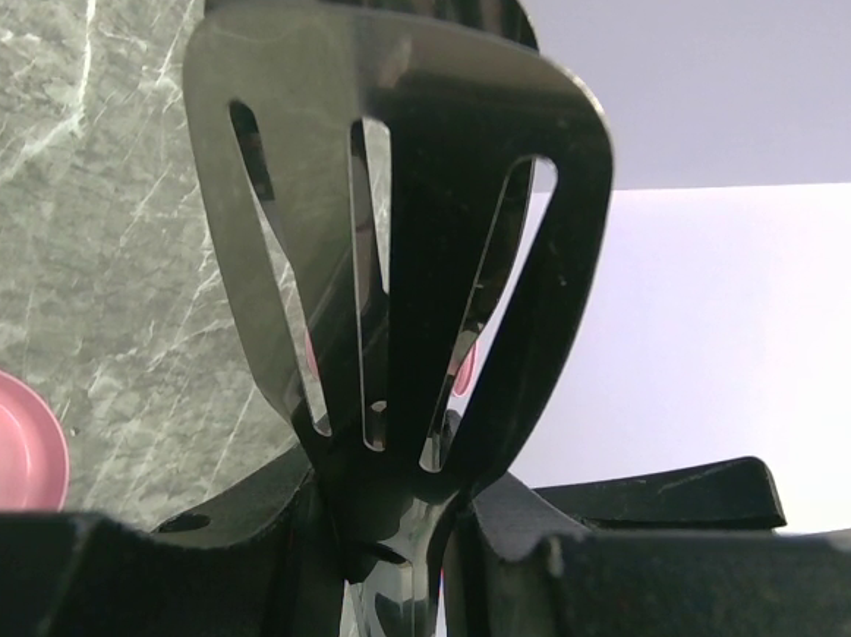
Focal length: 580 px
(1) To get my fingers lined up with the pink lid at pixel (10, 453), which way and how far do I move sideways? (in cm) Round it. Number only. Use signs: + is left.
Solution: 22
(2) Report the distance the pink lid at pixel (10, 453) lies ahead of the fingertips along the gripper's heading. (in cm) Round it. Number only.
Solution: 7
